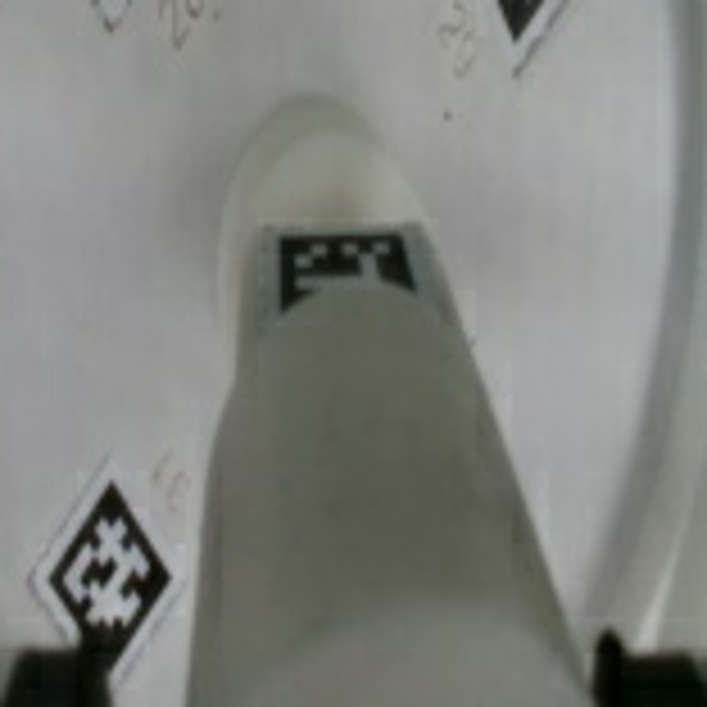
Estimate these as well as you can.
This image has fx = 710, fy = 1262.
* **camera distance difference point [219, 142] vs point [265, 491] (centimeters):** 7.7
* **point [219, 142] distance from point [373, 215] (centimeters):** 3.9
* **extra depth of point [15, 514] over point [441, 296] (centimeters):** 5.2
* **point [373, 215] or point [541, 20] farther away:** point [541, 20]
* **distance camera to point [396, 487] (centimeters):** 6.7
